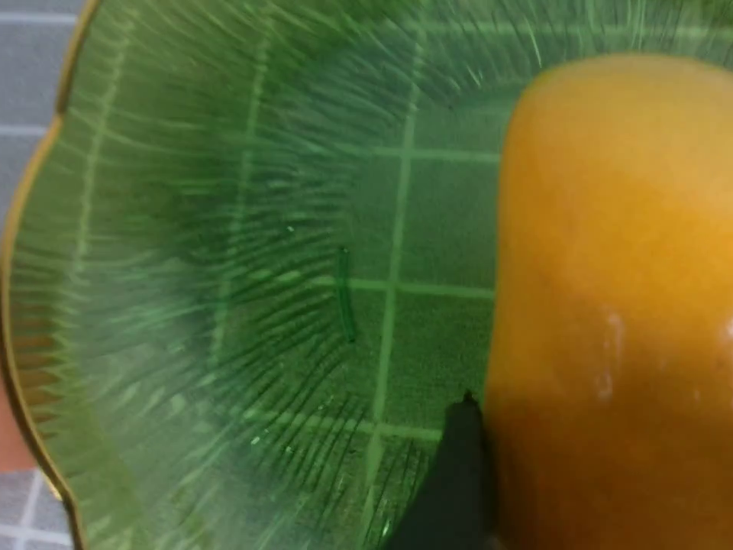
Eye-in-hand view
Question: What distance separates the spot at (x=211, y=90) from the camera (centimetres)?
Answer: 19.7 centimetres

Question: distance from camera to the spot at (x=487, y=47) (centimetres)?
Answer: 19.9 centimetres

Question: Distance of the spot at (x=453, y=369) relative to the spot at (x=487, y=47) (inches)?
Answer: 3.6 inches

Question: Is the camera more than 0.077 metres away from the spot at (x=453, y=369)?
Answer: Yes

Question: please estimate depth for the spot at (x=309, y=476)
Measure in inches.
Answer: 7.4 inches

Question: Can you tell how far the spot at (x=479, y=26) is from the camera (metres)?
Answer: 0.197 metres

